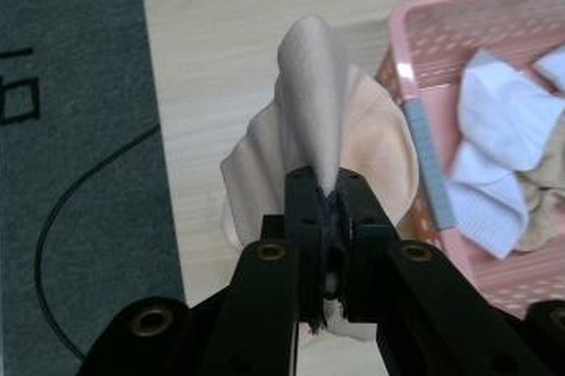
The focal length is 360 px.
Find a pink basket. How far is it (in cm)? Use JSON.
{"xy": [514, 18], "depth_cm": 27.0}
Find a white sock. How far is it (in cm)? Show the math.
Position in the image: (509, 110)
Edge pixels: (462, 87), (545, 140)
Size in the image = √((545 − 462)² + (140 − 87)²) = 98 px
True size ≈ 7.4 cm
Distance from the camera = focal length × true size ÷ size in the image = 360 × 7.4 ÷ 98 = 27.2 cm
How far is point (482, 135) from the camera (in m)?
0.270
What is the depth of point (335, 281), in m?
0.089
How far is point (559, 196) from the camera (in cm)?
27.4
